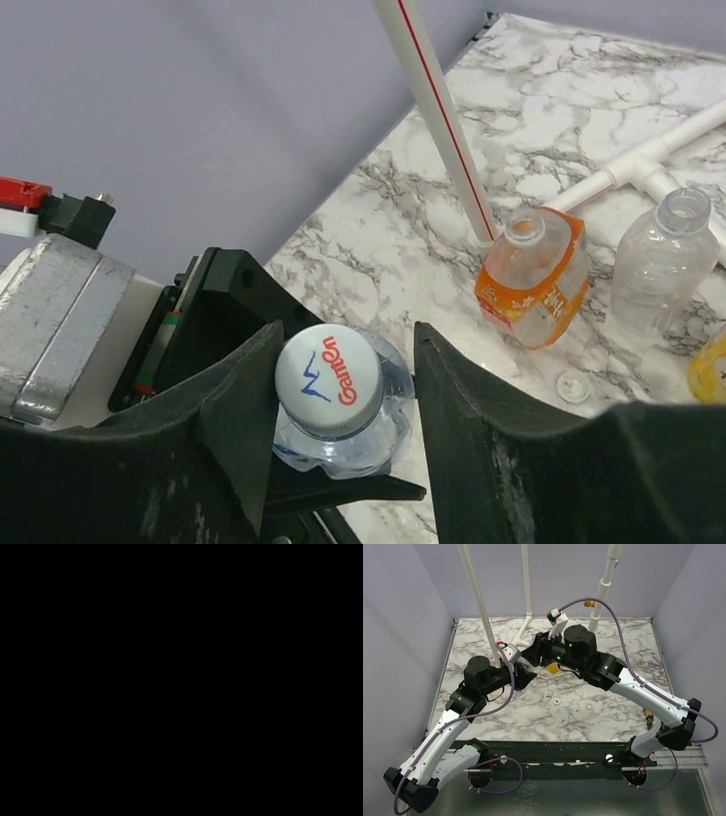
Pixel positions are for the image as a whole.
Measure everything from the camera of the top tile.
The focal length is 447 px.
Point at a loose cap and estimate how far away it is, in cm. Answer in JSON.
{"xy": [573, 389], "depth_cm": 45.3}
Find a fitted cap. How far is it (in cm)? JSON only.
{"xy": [327, 365], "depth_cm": 13.2}
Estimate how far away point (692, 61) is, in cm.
55.5
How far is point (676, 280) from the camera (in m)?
0.323
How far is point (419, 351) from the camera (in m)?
0.128
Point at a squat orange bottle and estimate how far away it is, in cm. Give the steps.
Pixel: (533, 284)
Endpoints: (505, 327), (572, 217)
Size in pixels = sqrt((572 - 505)^2 + (327 - 217)^2) = 129 px
Actual size ≈ 11.2 cm
Distance = focal length * actual size / size in pixels = 447 * 11.2 / 129 = 38.8 cm
